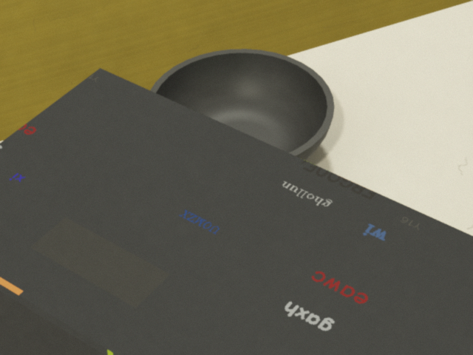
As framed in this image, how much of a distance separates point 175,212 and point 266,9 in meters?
0.592

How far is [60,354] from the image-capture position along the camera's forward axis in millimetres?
191

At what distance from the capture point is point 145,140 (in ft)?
0.722

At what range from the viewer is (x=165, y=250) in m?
0.196

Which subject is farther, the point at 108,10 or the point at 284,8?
the point at 284,8

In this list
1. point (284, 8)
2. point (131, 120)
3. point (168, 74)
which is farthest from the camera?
point (284, 8)

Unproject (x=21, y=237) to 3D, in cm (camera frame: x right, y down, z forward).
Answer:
(-4.1, 1.2, 20.0)

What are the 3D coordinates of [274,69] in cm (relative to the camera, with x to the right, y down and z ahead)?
(1.7, -4.9, 46.8)

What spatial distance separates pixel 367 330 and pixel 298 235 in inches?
1.01

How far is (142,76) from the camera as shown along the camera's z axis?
768 mm

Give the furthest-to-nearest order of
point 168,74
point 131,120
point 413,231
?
point 168,74 > point 131,120 > point 413,231

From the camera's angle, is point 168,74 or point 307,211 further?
point 168,74

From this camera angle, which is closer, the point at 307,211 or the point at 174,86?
the point at 307,211

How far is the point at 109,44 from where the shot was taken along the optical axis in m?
0.737

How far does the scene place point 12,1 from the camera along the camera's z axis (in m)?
0.683

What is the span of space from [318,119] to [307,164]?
236 mm

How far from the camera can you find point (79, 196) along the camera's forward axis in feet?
0.681

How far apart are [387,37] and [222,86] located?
0.323 feet

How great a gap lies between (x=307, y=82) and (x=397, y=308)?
282mm

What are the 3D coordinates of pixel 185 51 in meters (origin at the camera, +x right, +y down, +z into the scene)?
(-0.038, -0.093, 0.770)

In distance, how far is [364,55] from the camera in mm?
508

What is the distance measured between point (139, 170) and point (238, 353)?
0.168 feet

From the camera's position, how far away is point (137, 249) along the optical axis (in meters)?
0.197
